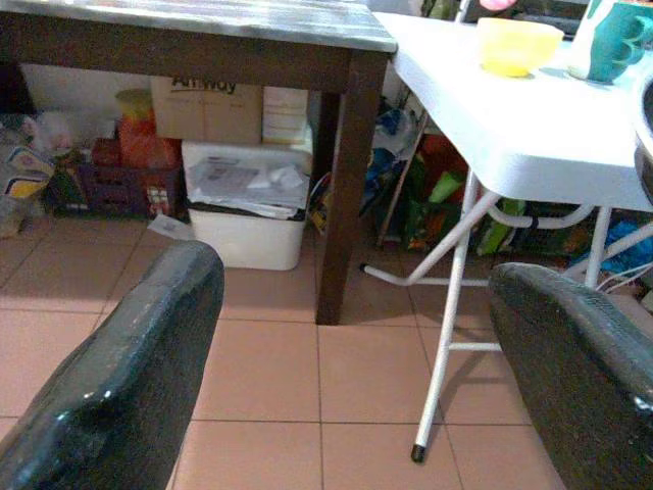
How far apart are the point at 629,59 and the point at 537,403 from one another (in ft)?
1.961

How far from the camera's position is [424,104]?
0.512 metres

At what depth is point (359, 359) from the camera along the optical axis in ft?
3.326

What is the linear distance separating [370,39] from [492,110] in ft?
1.075

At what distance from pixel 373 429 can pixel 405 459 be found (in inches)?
3.36

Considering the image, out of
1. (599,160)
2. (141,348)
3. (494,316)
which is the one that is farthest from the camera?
(599,160)

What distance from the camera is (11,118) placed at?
46.02 inches

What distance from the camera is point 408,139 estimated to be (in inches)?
41.14

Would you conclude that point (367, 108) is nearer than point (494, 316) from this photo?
No

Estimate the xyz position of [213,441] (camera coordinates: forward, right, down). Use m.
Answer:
(0.835, -0.235, 0.396)

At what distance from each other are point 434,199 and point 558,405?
1.149 metres

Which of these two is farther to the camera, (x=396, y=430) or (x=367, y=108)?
(x=396, y=430)

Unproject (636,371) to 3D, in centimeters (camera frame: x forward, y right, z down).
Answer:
(6.1, 4.5, 1.8)

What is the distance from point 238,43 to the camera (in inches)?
25.38

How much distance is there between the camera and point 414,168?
1.198 m

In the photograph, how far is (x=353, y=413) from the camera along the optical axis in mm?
908

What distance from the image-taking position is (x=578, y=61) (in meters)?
0.565

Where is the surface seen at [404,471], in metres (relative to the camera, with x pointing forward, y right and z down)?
(0.829, 0.148, 0.452)

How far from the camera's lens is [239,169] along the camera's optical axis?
3.773ft

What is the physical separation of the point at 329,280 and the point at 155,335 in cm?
92.8

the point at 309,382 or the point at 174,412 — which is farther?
the point at 309,382

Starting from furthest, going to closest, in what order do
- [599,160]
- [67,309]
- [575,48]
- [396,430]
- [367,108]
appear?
1. [67,309]
2. [396,430]
3. [367,108]
4. [575,48]
5. [599,160]

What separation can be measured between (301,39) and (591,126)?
0.432 metres
